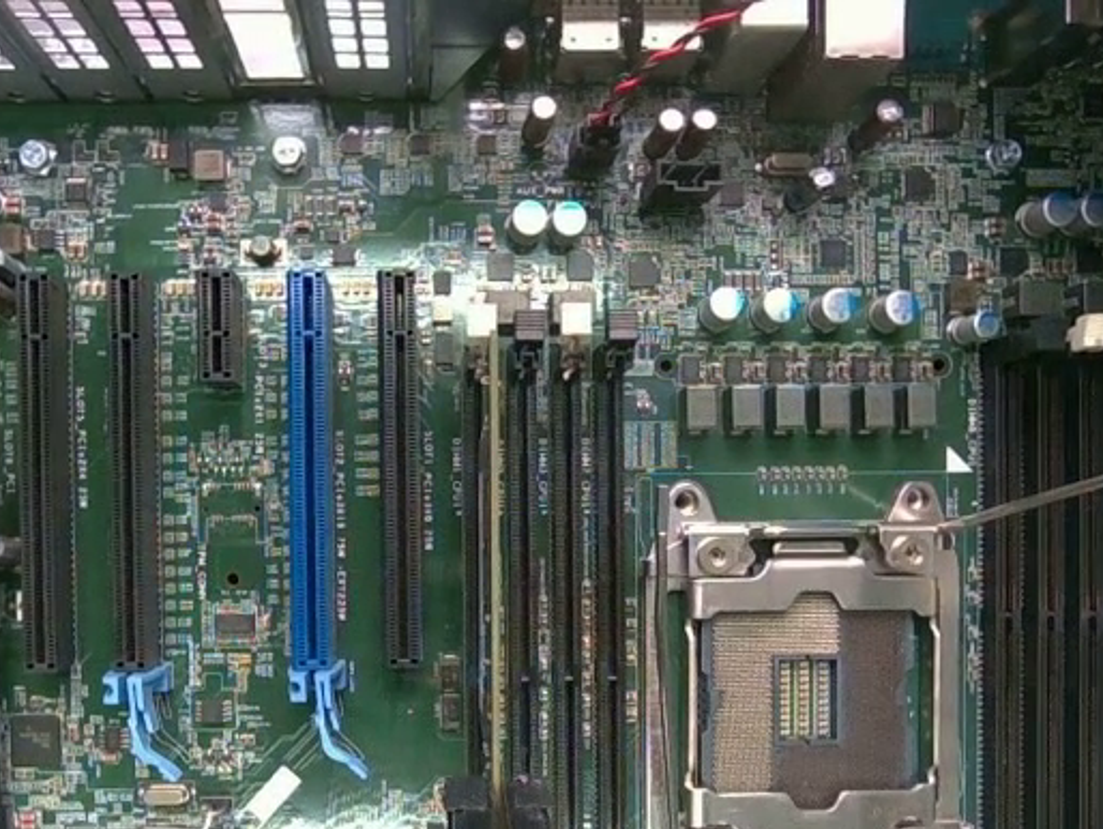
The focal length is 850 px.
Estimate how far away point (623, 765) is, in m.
0.200
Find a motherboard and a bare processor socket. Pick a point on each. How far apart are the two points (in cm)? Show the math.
Motherboard: at (241, 540), depth ≈ 20.0 cm
Bare processor socket: at (807, 686), depth ≈ 20.0 cm
Gap across the image ≈ 13.9 cm
Depth gap = 20.0 - 20.0 = 0.0 cm
Distance = √(gap across the image² + depth gap²) = √(13.9² + 0.0²) = 13.9 cm
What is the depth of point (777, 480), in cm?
20.2
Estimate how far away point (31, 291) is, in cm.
19.0
